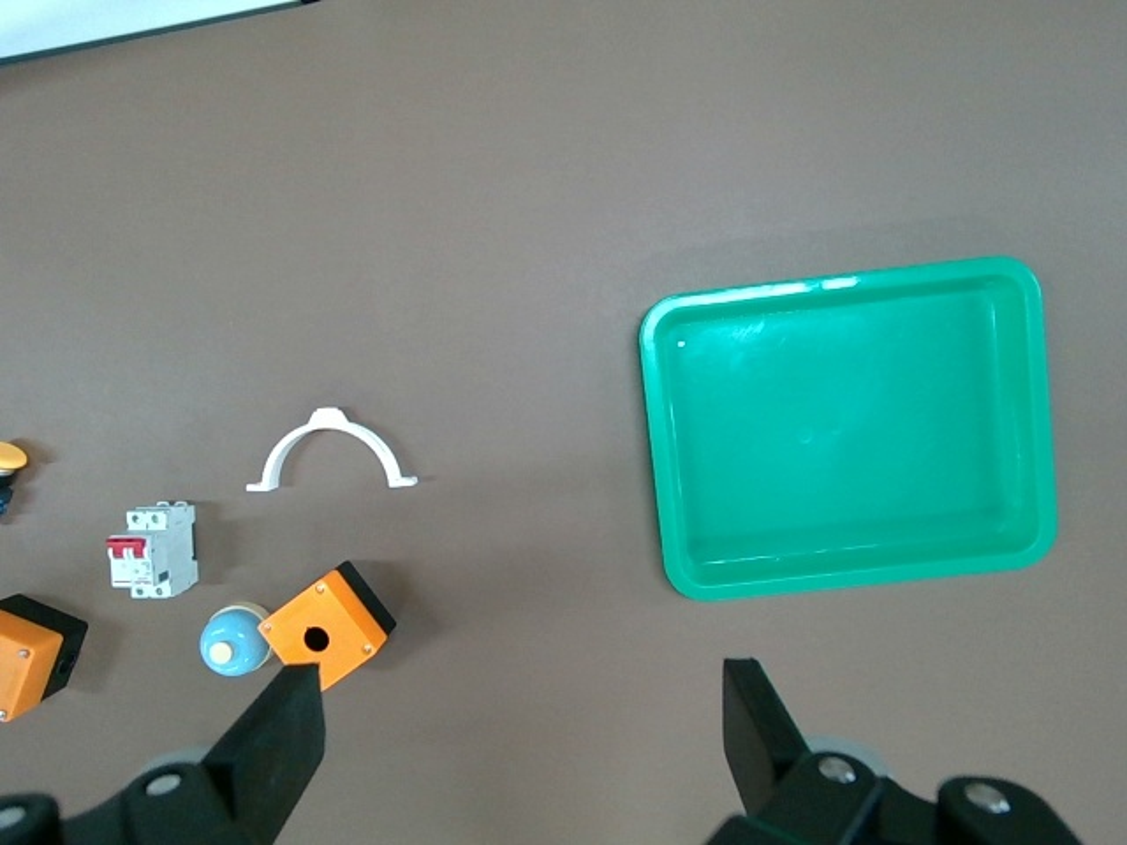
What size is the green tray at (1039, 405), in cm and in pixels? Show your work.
True size ≈ 33.2 cm
Edge pixels: (650, 450), (1049, 408)
Size in pixels = sqrt((1049 - 650)^2 + (450 - 408)^2) = 401 px
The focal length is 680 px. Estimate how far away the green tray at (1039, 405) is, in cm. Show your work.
Depth = focal length * true size / size in pixels = 680 * 33.2 / 401 = 56.3 cm
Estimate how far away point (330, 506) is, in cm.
62.1
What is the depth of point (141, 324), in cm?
61.5
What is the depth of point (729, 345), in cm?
59.5
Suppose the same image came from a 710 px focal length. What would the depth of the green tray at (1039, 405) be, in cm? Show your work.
Depth = focal length * true size / size in pixels = 710 * 33.2 / 401 = 58.8 cm
